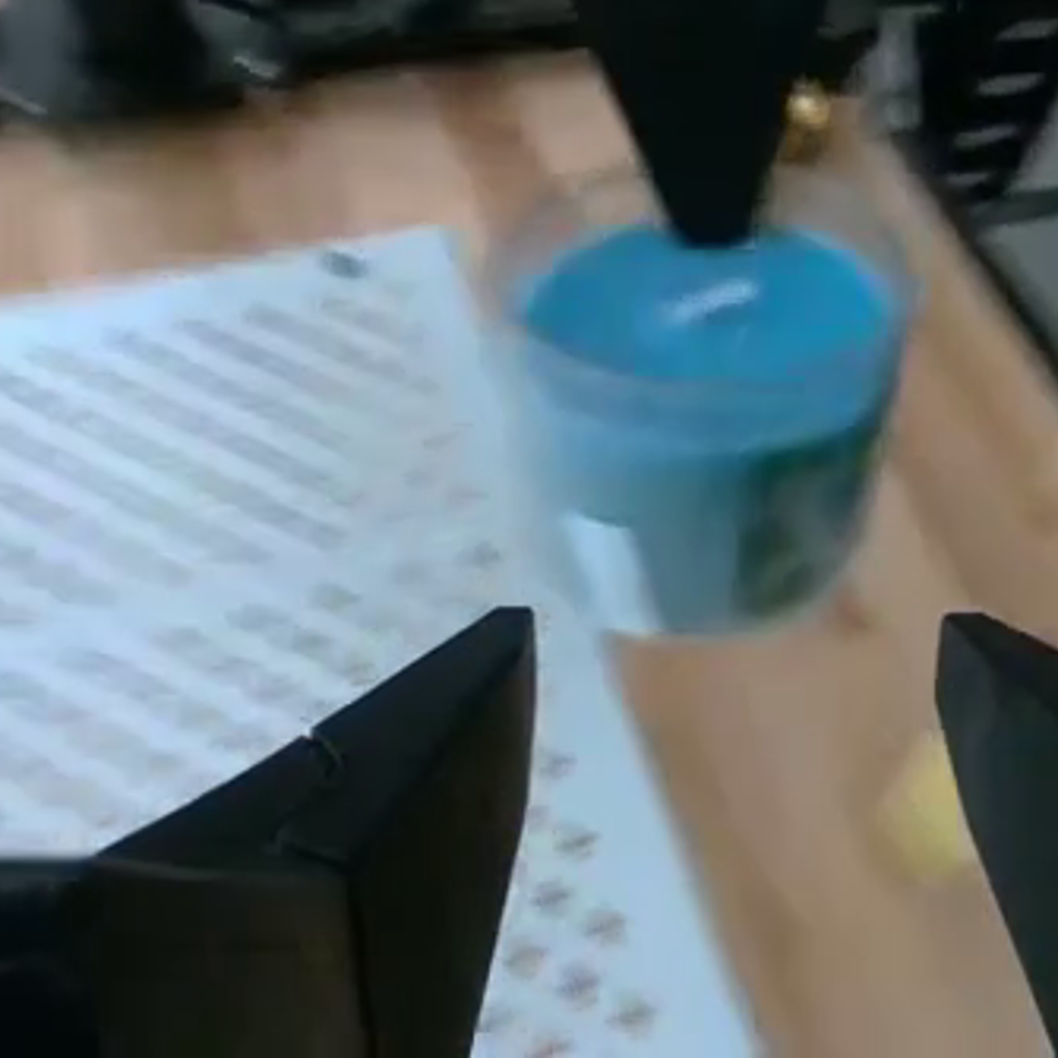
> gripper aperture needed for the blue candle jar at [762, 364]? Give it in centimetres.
Approx. 4.4 centimetres
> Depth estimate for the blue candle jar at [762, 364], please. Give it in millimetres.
Approx. 123 millimetres
